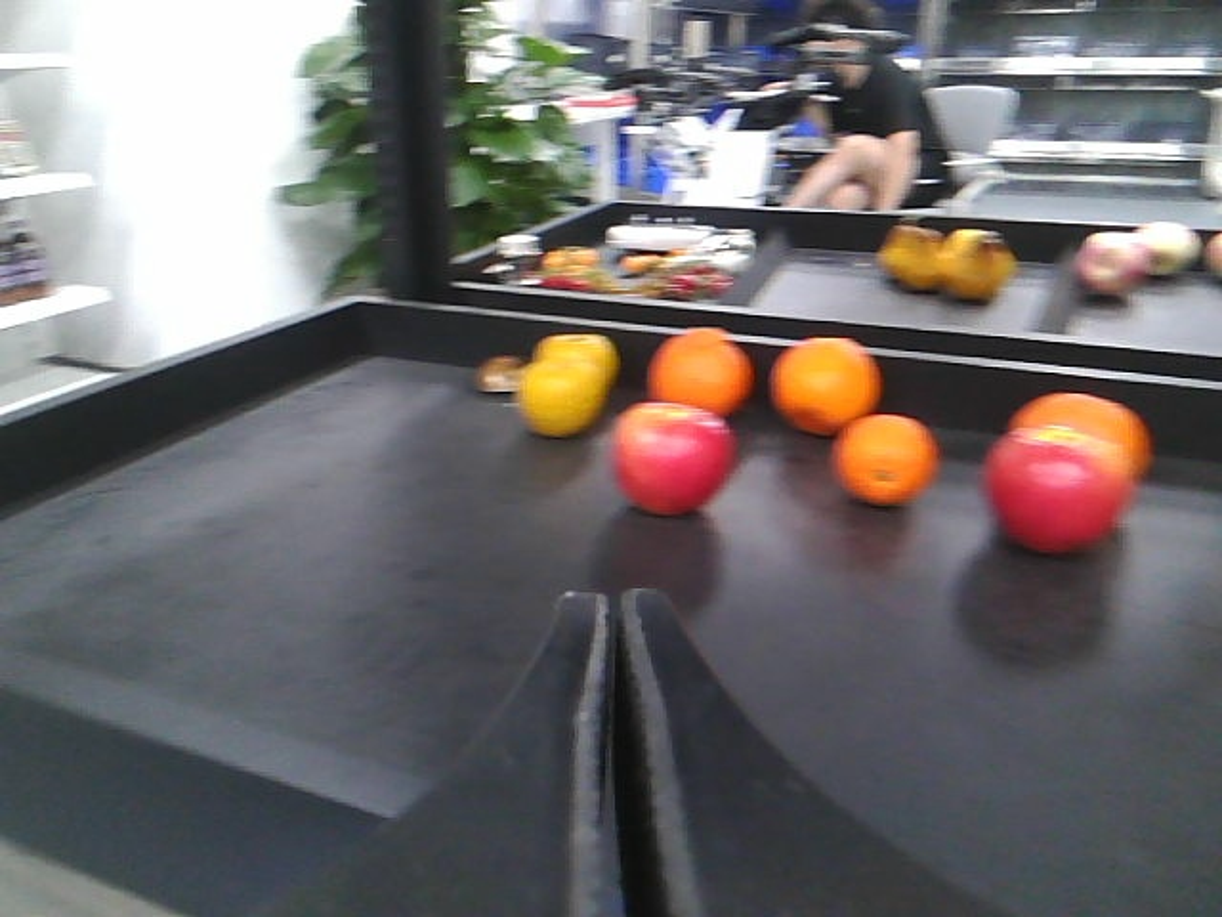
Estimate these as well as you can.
object width the apple at pixel (673,449) ... 9.6 centimetres
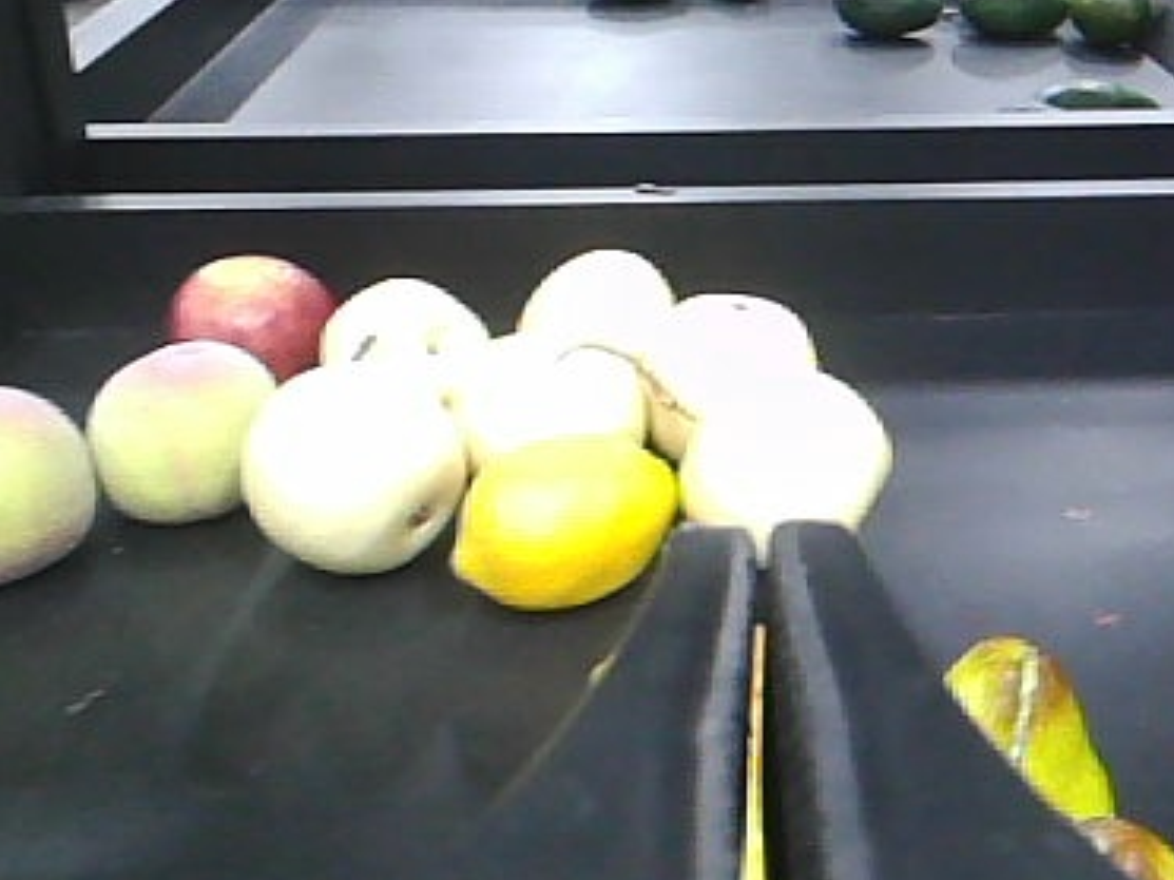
object width the lemon at pixel (561,514) ... 8.1 centimetres
